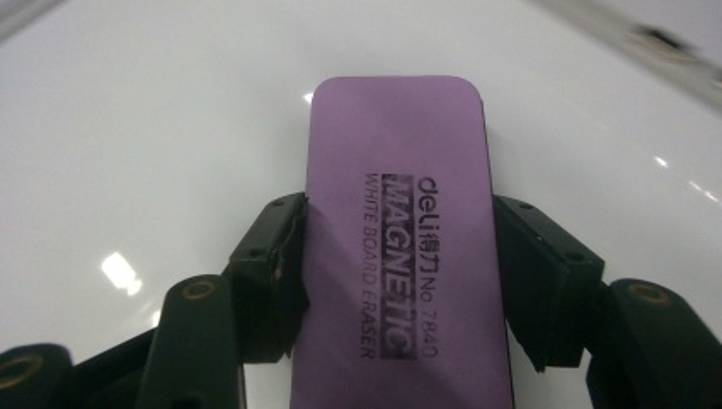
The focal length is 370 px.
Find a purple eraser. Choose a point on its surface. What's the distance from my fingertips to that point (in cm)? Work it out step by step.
Where the fingertips would meet: at (389, 225), depth ≈ 11.2 cm
Purple eraser: at (402, 339), depth ≈ 7.6 cm
Ahead = object depth - fingertip depth = 7.6 - 11.2 = -3.6 cm
Right of the fingertips ≈ 0.0 cm
Down from the fingertips ≈ 2.1 cm
Straight-line distance = √(ahead² + right² + down²) = √((-3.6)² + 0.0² + 2.1²) = 4.2 cm
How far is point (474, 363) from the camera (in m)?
0.07
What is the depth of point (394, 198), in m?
0.09
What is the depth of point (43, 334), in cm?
11.8
